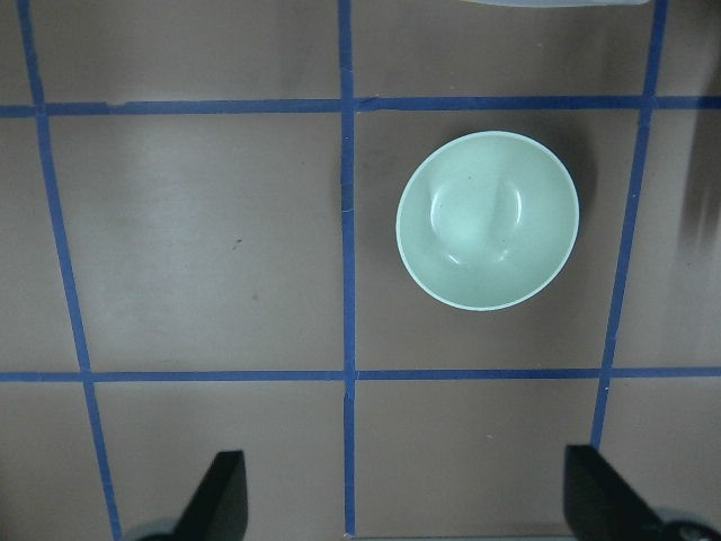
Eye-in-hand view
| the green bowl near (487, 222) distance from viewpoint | 17 inches |
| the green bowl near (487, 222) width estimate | 5 inches |
